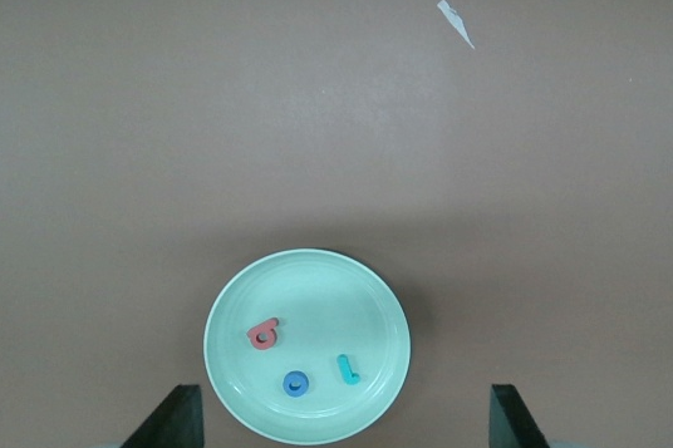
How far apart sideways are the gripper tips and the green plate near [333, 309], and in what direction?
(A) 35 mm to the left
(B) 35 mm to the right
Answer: (A)
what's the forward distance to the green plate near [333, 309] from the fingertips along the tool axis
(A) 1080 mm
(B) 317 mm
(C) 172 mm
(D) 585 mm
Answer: (B)
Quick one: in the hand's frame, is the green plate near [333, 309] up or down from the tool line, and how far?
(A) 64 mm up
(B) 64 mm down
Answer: (B)
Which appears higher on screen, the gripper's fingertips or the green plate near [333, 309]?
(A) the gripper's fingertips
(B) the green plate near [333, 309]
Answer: (B)
